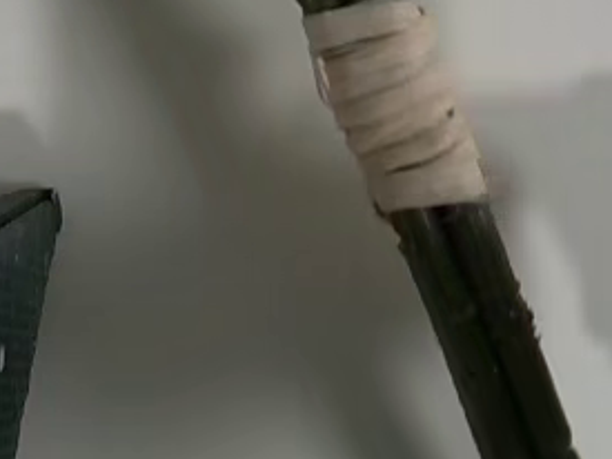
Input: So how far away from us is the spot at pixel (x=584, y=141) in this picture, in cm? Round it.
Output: about 12 cm
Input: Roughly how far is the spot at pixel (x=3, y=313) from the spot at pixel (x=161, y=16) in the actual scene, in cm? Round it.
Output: about 4 cm
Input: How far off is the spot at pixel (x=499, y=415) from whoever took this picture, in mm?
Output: about 92 mm
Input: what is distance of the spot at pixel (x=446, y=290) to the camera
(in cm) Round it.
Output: about 9 cm
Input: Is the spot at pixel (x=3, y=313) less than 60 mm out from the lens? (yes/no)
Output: no
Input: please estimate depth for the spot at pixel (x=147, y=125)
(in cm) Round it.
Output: about 11 cm
